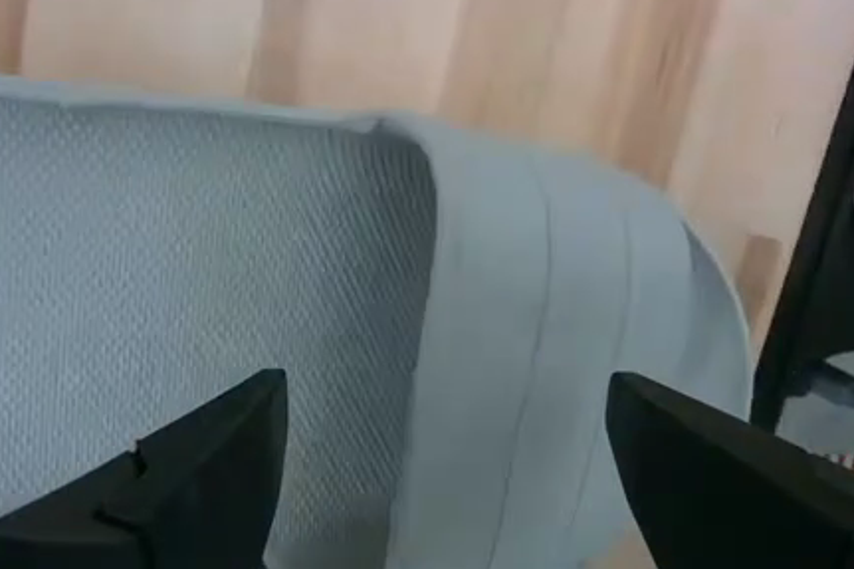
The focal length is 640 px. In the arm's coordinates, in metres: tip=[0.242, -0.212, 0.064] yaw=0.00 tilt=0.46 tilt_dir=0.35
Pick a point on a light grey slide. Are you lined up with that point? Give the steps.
Light grey slide: at (50, 250)
Spot straight below the gripper: (451, 397)
Gap right in the picture ≈ -0.061 m
Gap up in the picture ≈ 0.025 m
Picture right, in the arm's axes = (cos(yaw), sin(yaw)) = (cos(0.00), sin(0.00)) = (1.000, 0.000)
Picture up, in the arm's axes = (-sin(yaw), cos(yaw)) = (0.000, 1.000)
Move = gap right · picture right + gap up · picture up = -0.061 · (1.000, 0.000) + 0.025 · (0.000, 1.000) = (-0.061, 0.025) m
Goal = tip + move = (0.242, -0.212) + (-0.061, 0.025) = (0.181, -0.187) m
Distance to move = √((-0.061)² + 0.025²) = 0.066 m
Lined up (within 0.02 m)? 0.066 ≥ 0.02, so no
